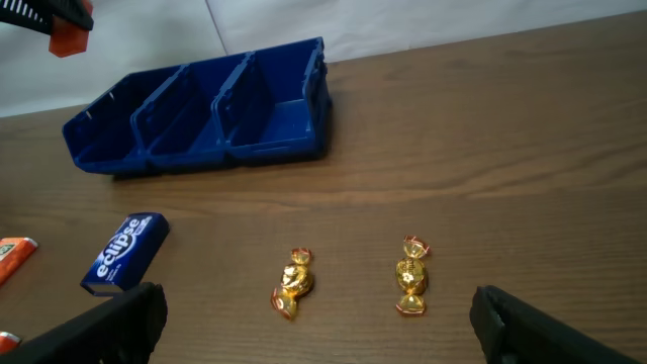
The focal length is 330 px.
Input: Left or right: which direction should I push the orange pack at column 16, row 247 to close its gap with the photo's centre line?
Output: right
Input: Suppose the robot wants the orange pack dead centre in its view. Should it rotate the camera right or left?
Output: left
